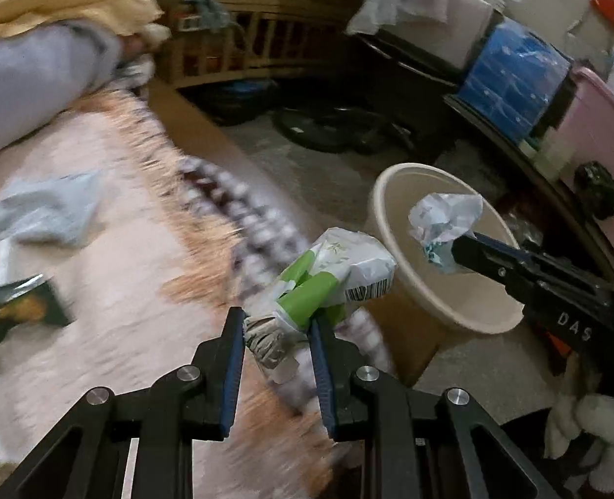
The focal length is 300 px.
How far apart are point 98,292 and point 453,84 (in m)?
1.153

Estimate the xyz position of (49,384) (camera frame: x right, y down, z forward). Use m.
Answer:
(-0.172, 0.095, 0.134)

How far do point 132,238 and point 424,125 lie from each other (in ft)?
4.667

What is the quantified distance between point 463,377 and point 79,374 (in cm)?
95.3

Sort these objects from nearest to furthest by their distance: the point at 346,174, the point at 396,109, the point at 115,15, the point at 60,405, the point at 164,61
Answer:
the point at 60,405 < the point at 115,15 < the point at 164,61 < the point at 346,174 < the point at 396,109

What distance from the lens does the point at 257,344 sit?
0.360 feet

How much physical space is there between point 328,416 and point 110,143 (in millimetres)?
325

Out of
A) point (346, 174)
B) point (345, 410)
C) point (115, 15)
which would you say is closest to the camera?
point (345, 410)

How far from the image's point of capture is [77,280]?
18.4 centimetres

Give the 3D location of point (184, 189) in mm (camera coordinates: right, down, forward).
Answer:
(-112, -56, 259)

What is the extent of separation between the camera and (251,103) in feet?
3.545

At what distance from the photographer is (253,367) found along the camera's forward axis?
0.184 m

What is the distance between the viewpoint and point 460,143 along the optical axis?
948 mm

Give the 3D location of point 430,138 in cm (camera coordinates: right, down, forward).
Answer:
(46.0, -40.2, 99.4)

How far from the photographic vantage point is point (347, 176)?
3.706 feet

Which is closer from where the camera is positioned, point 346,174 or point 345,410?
point 345,410

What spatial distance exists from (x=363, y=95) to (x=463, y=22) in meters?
0.679

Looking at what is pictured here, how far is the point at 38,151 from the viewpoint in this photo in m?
0.232

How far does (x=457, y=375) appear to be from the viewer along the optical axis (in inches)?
30.85

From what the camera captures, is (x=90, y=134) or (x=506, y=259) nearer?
(x=506, y=259)

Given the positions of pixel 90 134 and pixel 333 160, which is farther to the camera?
pixel 333 160

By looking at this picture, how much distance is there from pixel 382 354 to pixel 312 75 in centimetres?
133.4

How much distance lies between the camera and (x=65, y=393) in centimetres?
13.4
